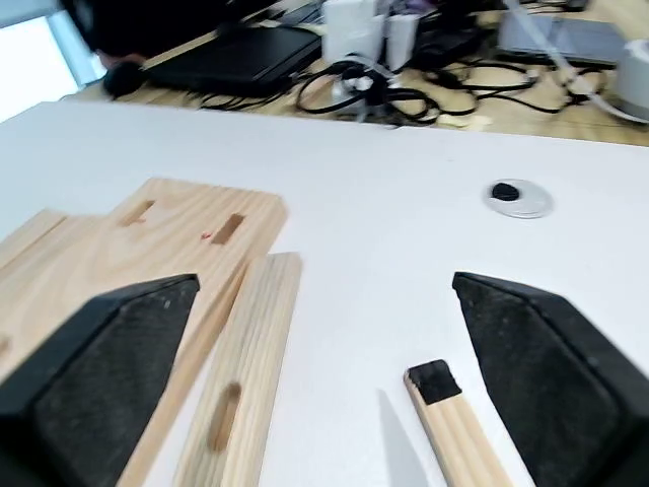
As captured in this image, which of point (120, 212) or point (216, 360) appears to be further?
point (120, 212)

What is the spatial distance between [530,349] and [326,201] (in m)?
0.25

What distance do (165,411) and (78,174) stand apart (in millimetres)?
350

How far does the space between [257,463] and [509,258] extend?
214 mm

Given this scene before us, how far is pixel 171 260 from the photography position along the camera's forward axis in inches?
8.75

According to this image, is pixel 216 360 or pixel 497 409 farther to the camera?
pixel 216 360

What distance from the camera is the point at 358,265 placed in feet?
0.78

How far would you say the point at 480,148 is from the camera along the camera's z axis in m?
0.34

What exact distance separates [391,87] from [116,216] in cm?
37.1

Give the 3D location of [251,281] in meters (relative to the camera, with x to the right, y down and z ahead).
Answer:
(-0.048, 0.013, 0.204)

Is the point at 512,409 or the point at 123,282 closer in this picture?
the point at 512,409

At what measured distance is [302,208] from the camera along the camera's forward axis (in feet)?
0.95

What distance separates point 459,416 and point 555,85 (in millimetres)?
537

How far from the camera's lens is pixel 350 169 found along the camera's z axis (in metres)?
0.33

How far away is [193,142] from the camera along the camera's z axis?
1.313 feet

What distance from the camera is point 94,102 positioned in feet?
1.70

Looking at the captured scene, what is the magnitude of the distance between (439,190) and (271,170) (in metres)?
0.18

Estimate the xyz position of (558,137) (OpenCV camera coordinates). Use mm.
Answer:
(273, -144, 359)

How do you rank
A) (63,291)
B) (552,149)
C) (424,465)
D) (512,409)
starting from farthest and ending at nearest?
(552,149)
(63,291)
(424,465)
(512,409)

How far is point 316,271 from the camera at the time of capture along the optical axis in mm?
236

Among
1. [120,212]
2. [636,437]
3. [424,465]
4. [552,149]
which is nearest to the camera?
[636,437]

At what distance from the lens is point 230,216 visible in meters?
0.25

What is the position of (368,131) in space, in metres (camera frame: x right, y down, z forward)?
(0.056, -0.162, 0.385)
